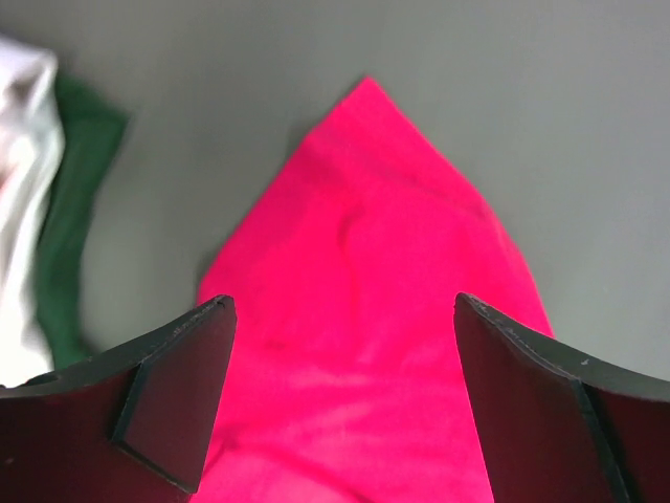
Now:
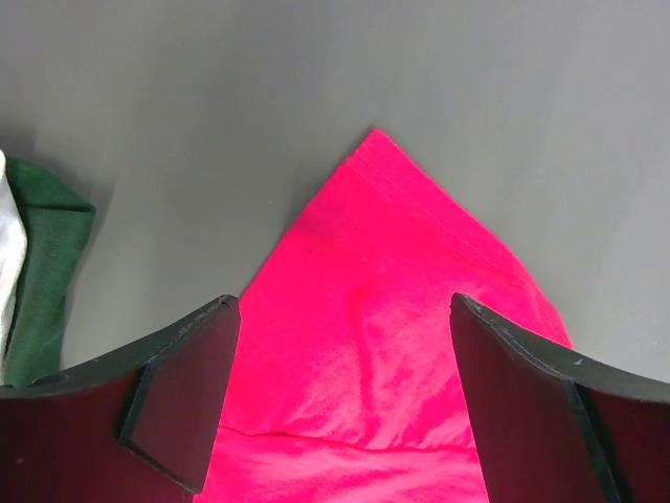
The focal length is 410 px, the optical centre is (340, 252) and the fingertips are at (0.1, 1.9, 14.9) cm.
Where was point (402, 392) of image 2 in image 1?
[385, 315]
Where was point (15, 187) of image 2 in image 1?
[59, 96]
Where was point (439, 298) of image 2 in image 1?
[418, 229]
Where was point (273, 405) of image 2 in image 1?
[268, 320]
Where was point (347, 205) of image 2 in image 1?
[340, 141]
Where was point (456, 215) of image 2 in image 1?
[433, 158]
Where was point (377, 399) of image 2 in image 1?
[362, 321]
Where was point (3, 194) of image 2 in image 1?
[49, 101]
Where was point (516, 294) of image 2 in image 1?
[486, 234]
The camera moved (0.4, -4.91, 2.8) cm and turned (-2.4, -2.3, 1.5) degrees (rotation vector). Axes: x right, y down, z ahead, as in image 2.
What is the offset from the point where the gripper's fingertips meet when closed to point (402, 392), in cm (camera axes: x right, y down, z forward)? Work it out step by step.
In image 1: (385, 315)
Lens distortion: small
Without the rotation = (385, 315) rotated by (2.4, 2.3, -1.5) degrees = (403, 296)
Parallax in y = 296 − 392 = -96 px
Pixels from centre = 296 − 252 = 44 px
Depth = (focal length × move down − pixels from centre × move ahead) ÷ parallax = (410 × (-4.91) − 44 × 2.8) ÷ (-96) = (-2013.1 − 123.2) ÷ (-96) = -2136.3 ÷ (-96) = 22.3 cm
Right of the camera = (x − centre x) × depth ÷ focal length = (402 − 340) × 22.3 ÷ 410 = 3.4 cm
Down from the camera = (y − centre y) × depth ÷ focal length = (392 − 252) × 22.3 ÷ 410 = 7.6 cm
Offset = (right, down, depth) − fingertips = (3.4, 7.6, 22.3) − (0.1, 1.9, 14.9) = (3.3, 5.7, 7.4) cm
Between the fingers? no
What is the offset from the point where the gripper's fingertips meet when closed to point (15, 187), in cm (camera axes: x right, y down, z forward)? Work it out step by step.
In image 1: (59, 96)
Lens distortion: small
Without the rotation = (59, 96) rotated by (2.4, 2.3, -1.5) degrees = (74, 88)
Parallax in y = 88 − 187 = -99 px
Pixels from centre = 88 − 252 = -164 px
Depth = (focal length × move down − pixels from centre × move ahead) ÷ parallax = (410 × (-4.91) − (-164) × 2.8) ÷ (-99) = (-2013.1 − (-459.2)) ÷ (-99) = -1553.9 ÷ (-99) = 15.7 cm
Right of the camera ≈ -12.6 cm
Down from the camera ≈ -2.5 cm
Offset = (right, down, depth) − fingertips = (-12.6, -2.5, 15.7) − (0.1, 1.9, 14.9) = (-12.7, -4.4, 0.8) cm
Between the fingers? no
